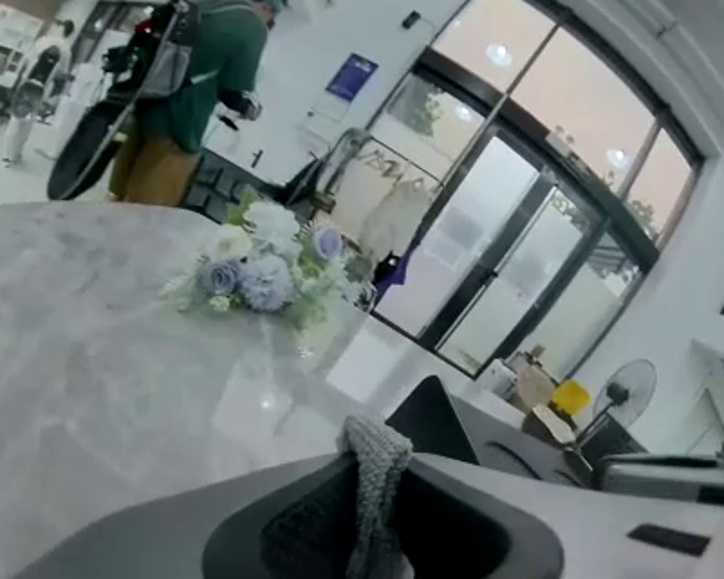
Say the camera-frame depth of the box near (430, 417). It's about 0.6 ft away.
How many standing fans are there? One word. One
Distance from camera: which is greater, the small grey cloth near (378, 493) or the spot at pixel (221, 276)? Farther: the spot at pixel (221, 276)
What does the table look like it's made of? The table looks like it has a grey marble or stone-like top.
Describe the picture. A tilted view across a grey marbled table with a bunch of flowers, a gripper holding a grey woven cloth, a person in a green top standing behind, and large glass doors to the right.
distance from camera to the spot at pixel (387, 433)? It's 0.3 ft away.
